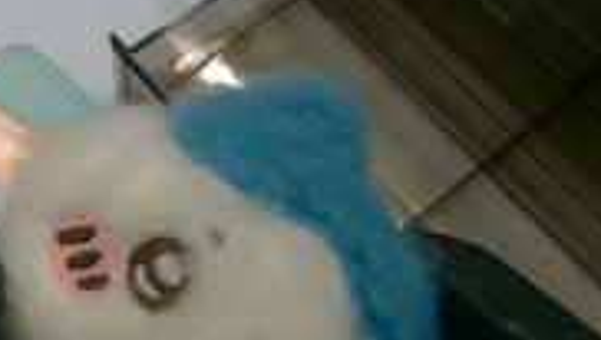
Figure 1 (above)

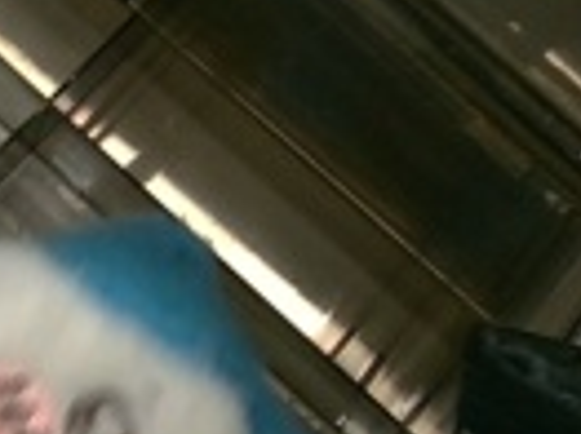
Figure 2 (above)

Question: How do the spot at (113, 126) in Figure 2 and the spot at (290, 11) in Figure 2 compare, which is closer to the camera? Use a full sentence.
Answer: Of the spot at (290, 11) in Figure 2 and the spot at (113, 126) in Figure 2, the one nearer the lens is the spot at (290, 11) in Figure 2.

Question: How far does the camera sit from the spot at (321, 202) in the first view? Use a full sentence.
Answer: From where the picture was taken, the spot at (321, 202) in the first view is about 69 millimeters away.

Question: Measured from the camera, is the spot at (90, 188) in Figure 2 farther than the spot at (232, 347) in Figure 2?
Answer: Yes

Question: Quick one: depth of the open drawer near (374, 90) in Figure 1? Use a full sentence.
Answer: The open drawer near (374, 90) in Figure 1 sits 214 millimeters from the camera.

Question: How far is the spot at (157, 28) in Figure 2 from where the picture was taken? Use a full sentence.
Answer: The camera is separated from the spot at (157, 28) in Figure 2 by 153 millimeters.

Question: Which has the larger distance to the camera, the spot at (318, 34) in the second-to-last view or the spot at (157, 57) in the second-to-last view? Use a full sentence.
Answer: Comparing the spot at (157, 57) in the second-to-last view and the spot at (318, 34) in the second-to-last view, the more distant object is the spot at (318, 34) in the second-to-last view.

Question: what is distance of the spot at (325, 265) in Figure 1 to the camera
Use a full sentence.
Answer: The distance between the camera and the spot at (325, 265) in Figure 1 comes out to 66 millimeters.

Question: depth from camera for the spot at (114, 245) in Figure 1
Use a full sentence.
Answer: The camera sees the spot at (114, 245) in Figure 1 at a depth of 67 millimeters.

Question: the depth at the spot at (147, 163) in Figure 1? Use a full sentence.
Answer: The camera is separated from the spot at (147, 163) in Figure 1 by 70 millimeters.

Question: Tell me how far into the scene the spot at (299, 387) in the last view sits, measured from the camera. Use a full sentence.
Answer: From where the picture was taken, the spot at (299, 387) in the last view is about 152 millimeters away.

